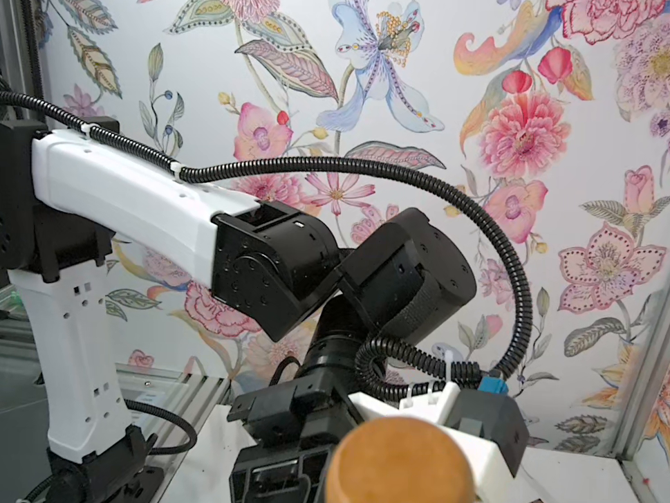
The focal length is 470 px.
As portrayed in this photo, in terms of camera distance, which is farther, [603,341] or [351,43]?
[603,341]

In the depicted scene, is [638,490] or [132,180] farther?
[638,490]

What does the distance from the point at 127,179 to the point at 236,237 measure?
0.318ft

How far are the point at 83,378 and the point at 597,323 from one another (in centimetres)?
73.5

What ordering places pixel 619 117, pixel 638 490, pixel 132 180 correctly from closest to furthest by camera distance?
pixel 132 180 < pixel 619 117 < pixel 638 490

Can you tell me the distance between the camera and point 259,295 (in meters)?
0.287

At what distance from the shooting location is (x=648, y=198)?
666 mm

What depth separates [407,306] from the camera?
26.8 centimetres

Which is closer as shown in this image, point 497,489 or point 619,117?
point 497,489

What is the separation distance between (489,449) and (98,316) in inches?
14.83

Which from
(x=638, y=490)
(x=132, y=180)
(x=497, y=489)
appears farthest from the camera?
(x=638, y=490)

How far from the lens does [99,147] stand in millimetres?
359

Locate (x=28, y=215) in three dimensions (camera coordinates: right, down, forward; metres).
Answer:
(-0.227, -0.024, 0.384)

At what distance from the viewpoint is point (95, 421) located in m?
0.477

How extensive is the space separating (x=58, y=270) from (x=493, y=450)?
0.366 meters

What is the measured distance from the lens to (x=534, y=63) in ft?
2.104

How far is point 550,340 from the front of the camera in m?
0.759

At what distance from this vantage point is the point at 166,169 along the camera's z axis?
1.142ft

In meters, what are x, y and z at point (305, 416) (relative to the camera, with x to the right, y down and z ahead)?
(-0.014, 0.080, 0.241)

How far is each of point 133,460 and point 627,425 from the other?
77.6 centimetres

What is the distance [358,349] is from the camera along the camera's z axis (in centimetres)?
28.7

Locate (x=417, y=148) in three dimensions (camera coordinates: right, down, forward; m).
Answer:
(0.129, -0.145, 0.701)

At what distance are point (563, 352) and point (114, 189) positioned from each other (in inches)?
28.49
